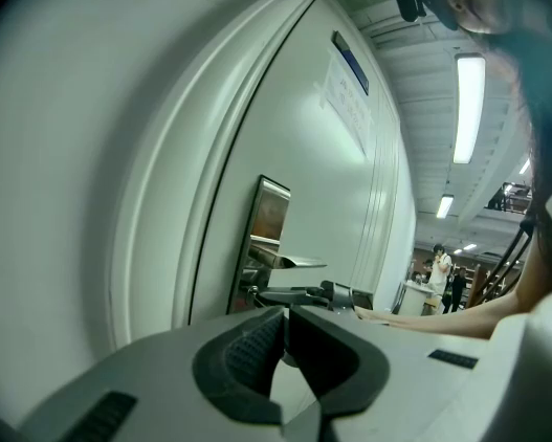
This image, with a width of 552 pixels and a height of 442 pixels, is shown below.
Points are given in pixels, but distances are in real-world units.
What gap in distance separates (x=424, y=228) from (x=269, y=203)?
449.3 centimetres

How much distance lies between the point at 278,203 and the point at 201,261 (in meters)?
0.15

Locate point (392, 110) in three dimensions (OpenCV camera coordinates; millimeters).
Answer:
(765, -760, 792)

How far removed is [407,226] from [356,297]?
227.9 centimetres

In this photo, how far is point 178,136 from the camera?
0.511 ft

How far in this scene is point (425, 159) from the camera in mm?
1563

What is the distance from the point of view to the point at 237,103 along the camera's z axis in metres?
0.21

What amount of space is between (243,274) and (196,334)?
0.18 metres

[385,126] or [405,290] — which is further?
[405,290]

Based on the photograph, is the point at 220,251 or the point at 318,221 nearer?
the point at 220,251

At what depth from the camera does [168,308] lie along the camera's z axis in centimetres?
17.0

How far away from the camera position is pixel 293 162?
0.989ft

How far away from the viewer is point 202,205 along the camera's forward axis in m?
0.20

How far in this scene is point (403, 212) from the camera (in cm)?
135.9

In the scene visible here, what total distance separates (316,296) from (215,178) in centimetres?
23.5

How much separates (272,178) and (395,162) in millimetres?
1003

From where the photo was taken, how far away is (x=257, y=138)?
9.62 inches

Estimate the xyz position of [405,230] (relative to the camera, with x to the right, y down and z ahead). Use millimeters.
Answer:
(1641, 108, 1642)

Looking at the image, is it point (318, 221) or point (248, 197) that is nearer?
point (248, 197)

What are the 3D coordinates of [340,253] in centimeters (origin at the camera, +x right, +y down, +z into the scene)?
(20.8, 10.5, 47.5)

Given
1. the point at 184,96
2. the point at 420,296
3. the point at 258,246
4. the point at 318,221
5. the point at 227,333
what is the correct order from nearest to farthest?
1. the point at 227,333
2. the point at 184,96
3. the point at 258,246
4. the point at 318,221
5. the point at 420,296

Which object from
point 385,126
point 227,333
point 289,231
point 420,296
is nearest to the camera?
point 227,333

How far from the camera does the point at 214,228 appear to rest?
0.22 m
